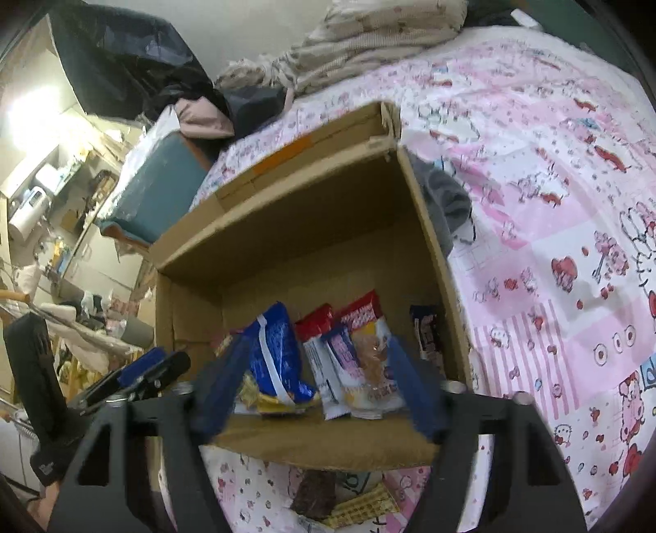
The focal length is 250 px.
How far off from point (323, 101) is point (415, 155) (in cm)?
53.5

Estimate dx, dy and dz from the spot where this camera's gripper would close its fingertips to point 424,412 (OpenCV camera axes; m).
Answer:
(0.034, 0.010, -0.060)

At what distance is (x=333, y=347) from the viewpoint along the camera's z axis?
0.686 feet

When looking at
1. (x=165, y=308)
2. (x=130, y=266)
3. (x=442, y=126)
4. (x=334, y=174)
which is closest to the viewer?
(x=334, y=174)

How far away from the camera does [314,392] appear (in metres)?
0.222

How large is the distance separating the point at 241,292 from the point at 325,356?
147mm

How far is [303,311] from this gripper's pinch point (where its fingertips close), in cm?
13.1

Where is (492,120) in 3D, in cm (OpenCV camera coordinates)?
(25.4, -22.0, 25.0)

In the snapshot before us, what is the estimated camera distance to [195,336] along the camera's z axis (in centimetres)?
27.6

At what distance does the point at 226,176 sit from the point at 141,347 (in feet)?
4.860

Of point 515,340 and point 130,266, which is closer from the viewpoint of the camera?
point 515,340

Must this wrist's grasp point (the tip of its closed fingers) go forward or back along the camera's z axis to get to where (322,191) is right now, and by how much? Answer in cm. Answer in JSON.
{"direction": "forward", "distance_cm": 4.3}

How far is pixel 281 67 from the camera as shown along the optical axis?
827 millimetres

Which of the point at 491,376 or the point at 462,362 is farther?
the point at 491,376

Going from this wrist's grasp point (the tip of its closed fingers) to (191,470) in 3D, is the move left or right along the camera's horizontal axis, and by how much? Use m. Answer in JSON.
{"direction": "left", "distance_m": 0.032}

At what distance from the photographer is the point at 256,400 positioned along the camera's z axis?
0.781 ft

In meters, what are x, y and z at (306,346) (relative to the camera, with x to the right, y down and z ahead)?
(-0.010, 0.071, 0.235)

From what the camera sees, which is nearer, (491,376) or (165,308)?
(491,376)

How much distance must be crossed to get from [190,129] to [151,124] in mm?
326

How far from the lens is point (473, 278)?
0.667 ft

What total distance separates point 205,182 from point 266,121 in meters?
0.290

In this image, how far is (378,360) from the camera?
198 millimetres

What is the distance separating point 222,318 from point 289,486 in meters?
0.230

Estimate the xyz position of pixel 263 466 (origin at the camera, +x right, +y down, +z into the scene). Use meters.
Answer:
(-0.061, 0.221, 0.221)

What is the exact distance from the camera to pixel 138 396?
11.6 cm

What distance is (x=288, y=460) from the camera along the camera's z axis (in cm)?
13.3

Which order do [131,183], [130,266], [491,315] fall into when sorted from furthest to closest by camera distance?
[130,266], [131,183], [491,315]
